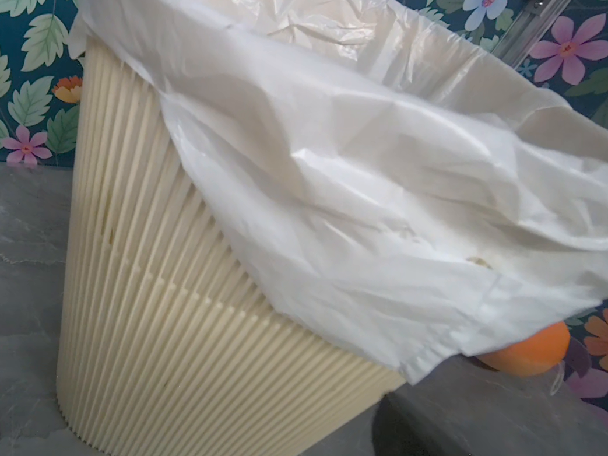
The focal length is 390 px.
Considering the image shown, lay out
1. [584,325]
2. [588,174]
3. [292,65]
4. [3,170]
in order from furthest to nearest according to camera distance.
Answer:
[584,325], [3,170], [588,174], [292,65]

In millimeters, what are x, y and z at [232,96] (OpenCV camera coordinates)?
(-19, -33, 101)

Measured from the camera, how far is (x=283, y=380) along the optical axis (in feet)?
0.661

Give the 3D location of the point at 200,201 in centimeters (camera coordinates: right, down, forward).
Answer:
(-3.7, -0.8, 13.3)

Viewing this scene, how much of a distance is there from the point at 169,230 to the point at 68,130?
40.2cm

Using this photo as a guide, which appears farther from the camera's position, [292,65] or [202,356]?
[202,356]

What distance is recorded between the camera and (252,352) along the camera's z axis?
18.7 cm

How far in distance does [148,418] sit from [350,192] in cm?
20.0

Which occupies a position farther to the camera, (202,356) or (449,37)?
(449,37)

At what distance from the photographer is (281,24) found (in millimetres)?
306

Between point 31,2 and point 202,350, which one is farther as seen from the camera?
point 31,2

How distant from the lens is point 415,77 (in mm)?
333

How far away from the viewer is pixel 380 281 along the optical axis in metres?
0.136

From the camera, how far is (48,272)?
0.342 metres

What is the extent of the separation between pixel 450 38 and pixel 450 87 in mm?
37

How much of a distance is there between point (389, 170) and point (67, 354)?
224mm

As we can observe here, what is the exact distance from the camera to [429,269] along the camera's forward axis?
0.135 m

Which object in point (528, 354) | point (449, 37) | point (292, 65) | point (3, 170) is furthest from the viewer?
point (528, 354)

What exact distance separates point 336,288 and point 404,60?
0.251 meters

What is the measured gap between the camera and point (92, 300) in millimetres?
182

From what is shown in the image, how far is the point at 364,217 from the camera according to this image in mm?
119

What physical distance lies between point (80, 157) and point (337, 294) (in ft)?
0.379

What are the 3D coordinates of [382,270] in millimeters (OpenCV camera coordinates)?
(22, 12, 133)
